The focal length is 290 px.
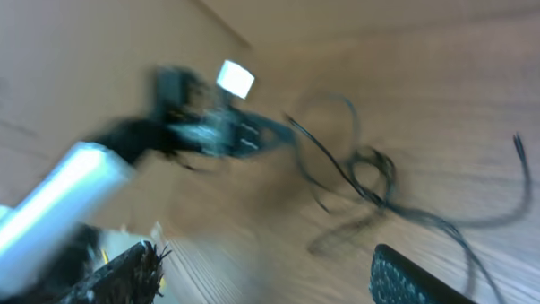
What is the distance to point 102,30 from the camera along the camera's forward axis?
2.614 feet

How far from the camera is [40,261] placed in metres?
0.329

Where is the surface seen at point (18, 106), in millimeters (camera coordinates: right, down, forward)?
(-627, -114, 714)

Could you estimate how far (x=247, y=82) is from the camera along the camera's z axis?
1.391 ft

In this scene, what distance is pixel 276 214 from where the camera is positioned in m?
0.658

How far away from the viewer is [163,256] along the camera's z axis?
908 millimetres

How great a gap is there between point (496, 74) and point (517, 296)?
1.057 ft

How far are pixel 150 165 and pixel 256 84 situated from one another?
0.438 meters

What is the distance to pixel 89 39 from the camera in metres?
0.782

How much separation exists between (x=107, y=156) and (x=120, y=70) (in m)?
0.596

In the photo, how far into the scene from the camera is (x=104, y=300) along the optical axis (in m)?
0.063

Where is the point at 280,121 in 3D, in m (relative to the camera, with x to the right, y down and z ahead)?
(0.028, -0.081, 0.777)

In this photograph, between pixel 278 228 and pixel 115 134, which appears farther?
pixel 278 228

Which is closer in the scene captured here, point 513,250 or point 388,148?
point 513,250

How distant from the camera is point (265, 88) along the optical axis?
0.887 m

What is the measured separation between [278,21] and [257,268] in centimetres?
64.5

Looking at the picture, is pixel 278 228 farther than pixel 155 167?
No
